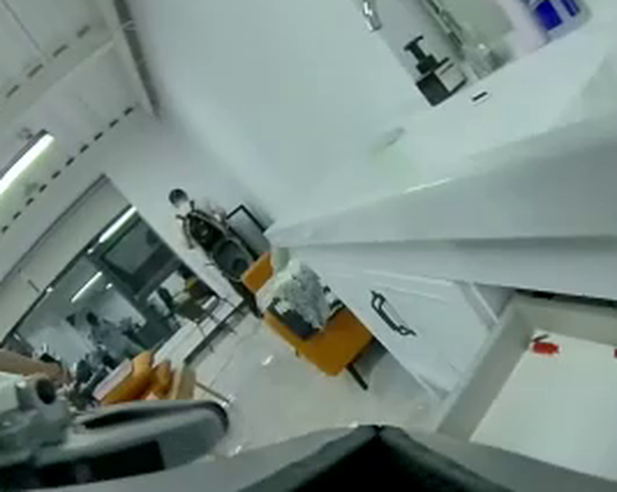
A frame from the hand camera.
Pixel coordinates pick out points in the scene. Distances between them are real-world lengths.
- Euclidean the spot at pixel (541, 262)–the spot at pixel (426, 368): 71 cm
- line length the spot at pixel (343, 356) to the spot at pixel (338, 384): 30 cm
- the spot at pixel (541, 262) or the spot at pixel (426, 368) farther away: the spot at pixel (426, 368)
